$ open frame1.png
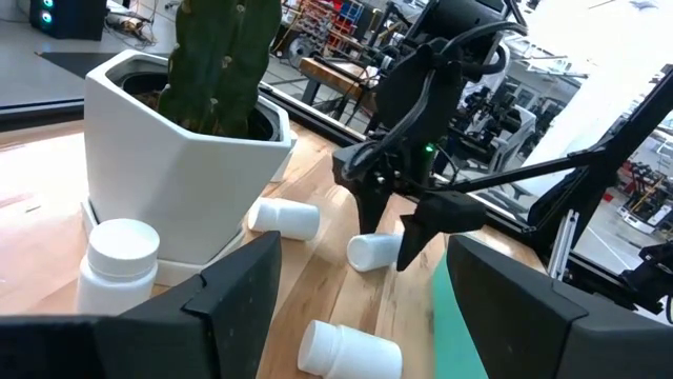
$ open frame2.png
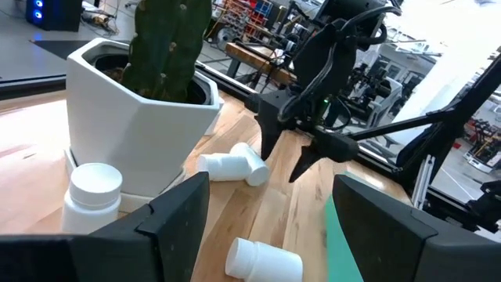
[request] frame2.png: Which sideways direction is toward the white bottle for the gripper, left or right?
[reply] left
